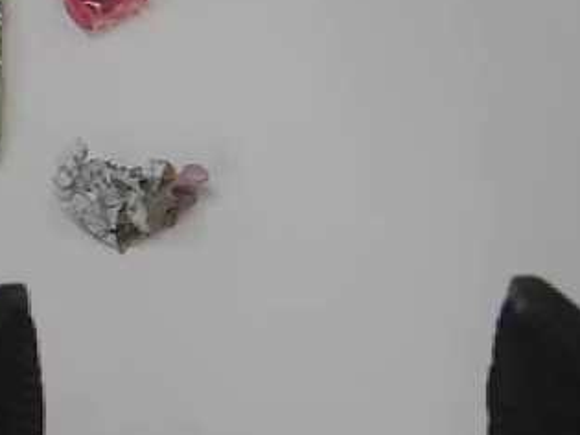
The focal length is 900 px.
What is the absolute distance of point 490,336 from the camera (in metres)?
0.360

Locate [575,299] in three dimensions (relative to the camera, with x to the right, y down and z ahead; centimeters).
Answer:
(11.3, 3.2, 36.8)

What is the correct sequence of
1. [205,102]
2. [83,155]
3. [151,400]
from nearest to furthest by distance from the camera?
[151,400] < [83,155] < [205,102]

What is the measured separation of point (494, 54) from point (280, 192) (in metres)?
0.129

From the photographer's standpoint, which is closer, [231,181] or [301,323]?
[301,323]

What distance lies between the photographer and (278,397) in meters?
0.347

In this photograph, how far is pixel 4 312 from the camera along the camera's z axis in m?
0.106

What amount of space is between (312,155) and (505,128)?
89 millimetres

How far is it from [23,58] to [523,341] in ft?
1.203

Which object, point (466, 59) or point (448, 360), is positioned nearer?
point (448, 360)

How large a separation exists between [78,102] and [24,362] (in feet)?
1.052

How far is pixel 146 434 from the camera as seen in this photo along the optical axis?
34.1 centimetres

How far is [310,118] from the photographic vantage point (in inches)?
16.17

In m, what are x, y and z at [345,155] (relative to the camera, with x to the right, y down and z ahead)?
(0.025, -0.027, 0.401)

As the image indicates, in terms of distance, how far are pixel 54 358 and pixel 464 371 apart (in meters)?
0.156

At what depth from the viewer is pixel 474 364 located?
1.163 feet

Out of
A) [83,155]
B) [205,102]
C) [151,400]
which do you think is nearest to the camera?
[151,400]

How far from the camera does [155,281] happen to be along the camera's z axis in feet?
1.215

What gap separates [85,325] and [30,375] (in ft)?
0.836

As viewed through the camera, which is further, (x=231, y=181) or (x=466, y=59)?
(x=466, y=59)

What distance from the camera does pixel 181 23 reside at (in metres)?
0.441

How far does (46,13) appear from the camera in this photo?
0.443 m

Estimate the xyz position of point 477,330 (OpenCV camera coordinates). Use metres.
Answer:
(0.073, 0.043, 0.361)
